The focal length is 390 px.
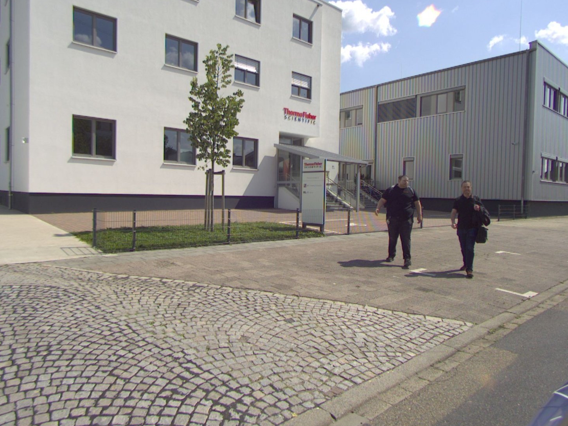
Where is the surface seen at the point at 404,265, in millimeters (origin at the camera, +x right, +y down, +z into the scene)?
(2486, 1054, 8340)

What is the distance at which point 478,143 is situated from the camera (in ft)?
92.6

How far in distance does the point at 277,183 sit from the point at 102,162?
33.9ft

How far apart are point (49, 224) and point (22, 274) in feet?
22.9

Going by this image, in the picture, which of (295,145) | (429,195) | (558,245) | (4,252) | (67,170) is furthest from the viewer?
(429,195)

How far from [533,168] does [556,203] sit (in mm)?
6206

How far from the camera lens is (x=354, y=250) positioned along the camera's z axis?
32.1 feet

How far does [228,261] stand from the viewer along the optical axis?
768cm

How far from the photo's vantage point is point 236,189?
2199 cm

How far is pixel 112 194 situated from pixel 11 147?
6.33 meters

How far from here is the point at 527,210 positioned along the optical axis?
2621 cm

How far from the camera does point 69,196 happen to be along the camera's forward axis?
1595 centimetres

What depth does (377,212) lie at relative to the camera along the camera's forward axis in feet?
27.9

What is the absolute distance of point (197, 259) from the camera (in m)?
7.74

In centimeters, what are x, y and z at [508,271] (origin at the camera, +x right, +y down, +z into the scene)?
(452, 114, 827)

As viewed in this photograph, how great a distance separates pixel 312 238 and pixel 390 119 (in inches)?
960

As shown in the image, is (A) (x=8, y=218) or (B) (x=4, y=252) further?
(A) (x=8, y=218)

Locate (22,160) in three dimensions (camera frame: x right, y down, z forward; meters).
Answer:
(-11.30, -2.18, 15.91)

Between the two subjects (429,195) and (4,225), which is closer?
(4,225)

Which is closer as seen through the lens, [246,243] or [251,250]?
[251,250]

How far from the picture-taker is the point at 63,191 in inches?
622

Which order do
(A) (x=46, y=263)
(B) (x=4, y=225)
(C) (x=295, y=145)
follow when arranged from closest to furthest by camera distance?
(A) (x=46, y=263)
(B) (x=4, y=225)
(C) (x=295, y=145)

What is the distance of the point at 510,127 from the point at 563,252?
1814cm
